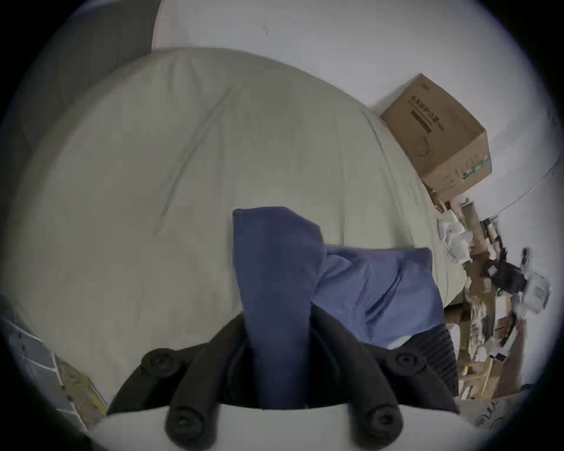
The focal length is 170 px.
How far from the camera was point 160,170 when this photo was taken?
194mm

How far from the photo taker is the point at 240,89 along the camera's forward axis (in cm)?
36.9

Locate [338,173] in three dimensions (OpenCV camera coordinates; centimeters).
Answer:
(11.9, -11.1, 33.1)

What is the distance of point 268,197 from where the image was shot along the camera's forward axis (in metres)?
0.24

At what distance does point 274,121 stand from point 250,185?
0.21 metres

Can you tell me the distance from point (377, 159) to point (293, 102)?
32.9 cm

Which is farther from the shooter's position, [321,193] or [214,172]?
[321,193]

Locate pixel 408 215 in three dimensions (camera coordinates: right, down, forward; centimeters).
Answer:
(36.4, -3.0, 39.5)

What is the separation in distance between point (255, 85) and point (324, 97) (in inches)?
13.29

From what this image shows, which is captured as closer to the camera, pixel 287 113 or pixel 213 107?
pixel 213 107

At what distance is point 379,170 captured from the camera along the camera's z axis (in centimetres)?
43.2

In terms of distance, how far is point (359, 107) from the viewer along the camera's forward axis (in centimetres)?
75.9

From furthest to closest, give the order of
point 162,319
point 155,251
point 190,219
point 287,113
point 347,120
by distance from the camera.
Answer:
point 347,120, point 287,113, point 190,219, point 155,251, point 162,319

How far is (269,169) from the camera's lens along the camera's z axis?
26.4cm

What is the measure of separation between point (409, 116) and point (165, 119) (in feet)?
3.99

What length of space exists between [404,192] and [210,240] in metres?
0.57

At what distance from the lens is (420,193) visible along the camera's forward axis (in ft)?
1.77

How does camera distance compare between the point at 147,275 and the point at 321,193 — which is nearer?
the point at 147,275

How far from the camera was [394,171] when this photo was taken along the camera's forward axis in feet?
1.61

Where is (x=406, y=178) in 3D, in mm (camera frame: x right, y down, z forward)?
(492, -187, 525)

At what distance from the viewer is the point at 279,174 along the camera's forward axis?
268 millimetres

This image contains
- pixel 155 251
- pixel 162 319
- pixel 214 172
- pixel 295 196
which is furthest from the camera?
pixel 295 196

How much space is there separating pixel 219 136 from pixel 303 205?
0.638ft
